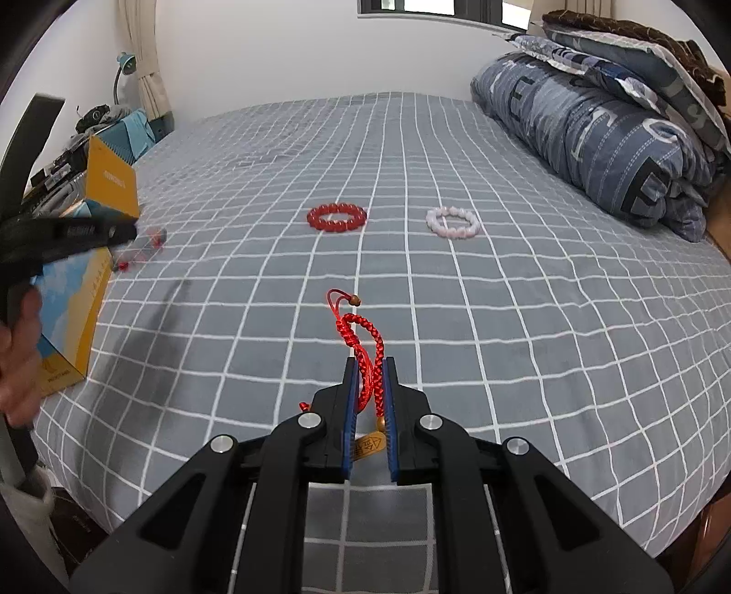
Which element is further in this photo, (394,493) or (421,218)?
(421,218)

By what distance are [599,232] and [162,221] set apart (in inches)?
28.58

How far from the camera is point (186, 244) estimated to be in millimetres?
325

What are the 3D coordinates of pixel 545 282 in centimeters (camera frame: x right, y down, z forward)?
(18.1, -1.6, 25.5)

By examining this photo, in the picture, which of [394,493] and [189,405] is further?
[189,405]

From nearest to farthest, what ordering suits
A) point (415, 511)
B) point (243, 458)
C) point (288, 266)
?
point (243, 458)
point (415, 511)
point (288, 266)

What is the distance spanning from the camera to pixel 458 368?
198 mm

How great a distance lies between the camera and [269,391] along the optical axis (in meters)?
0.185

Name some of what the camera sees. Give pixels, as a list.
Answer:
- red bead bracelet (336, 217)
- pink-white bead bracelet (453, 222)
- red braided cord bracelet (360, 338)

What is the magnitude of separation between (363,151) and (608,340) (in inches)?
23.56

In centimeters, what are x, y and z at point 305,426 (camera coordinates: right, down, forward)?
(-1.8, 3.4, 6.9)

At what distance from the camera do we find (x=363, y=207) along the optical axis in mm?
370

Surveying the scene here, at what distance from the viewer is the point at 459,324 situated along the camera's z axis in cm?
22.7

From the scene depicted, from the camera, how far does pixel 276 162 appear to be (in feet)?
1.839

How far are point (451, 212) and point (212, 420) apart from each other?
349 millimetres

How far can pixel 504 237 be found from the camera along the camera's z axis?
12.20 inches

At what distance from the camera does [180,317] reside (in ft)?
0.762

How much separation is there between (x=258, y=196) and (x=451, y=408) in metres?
0.428
